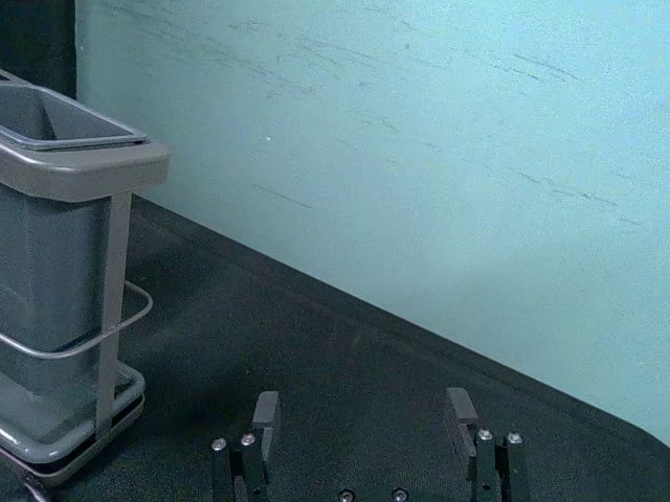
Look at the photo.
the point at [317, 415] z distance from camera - 12.7 in
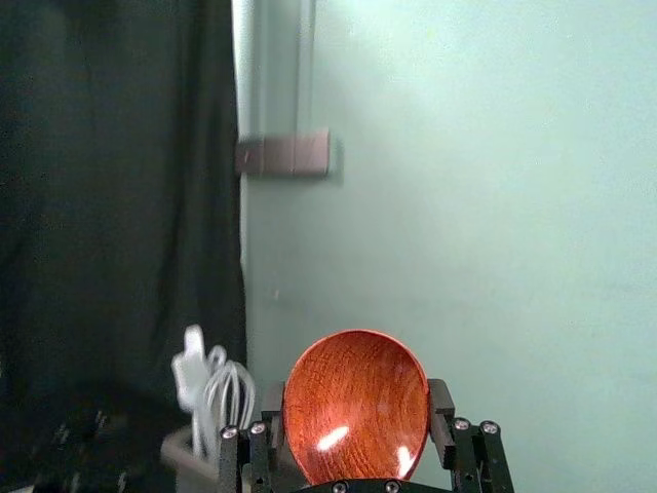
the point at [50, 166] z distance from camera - 29.7 in
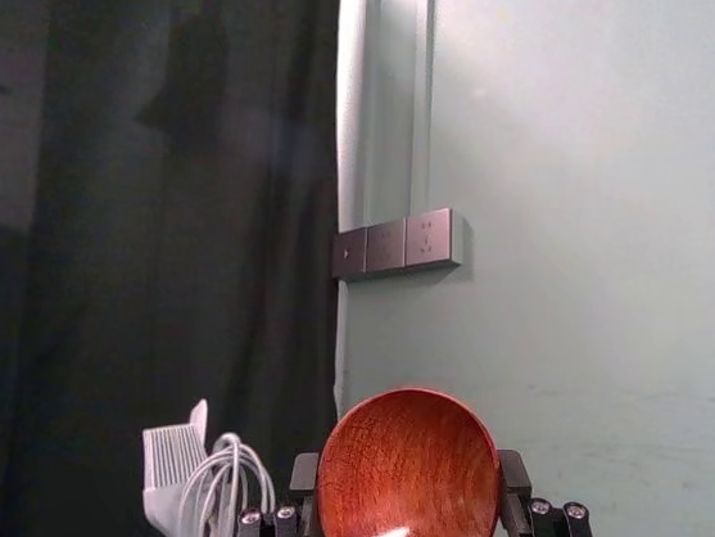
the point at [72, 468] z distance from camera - 28.9 in
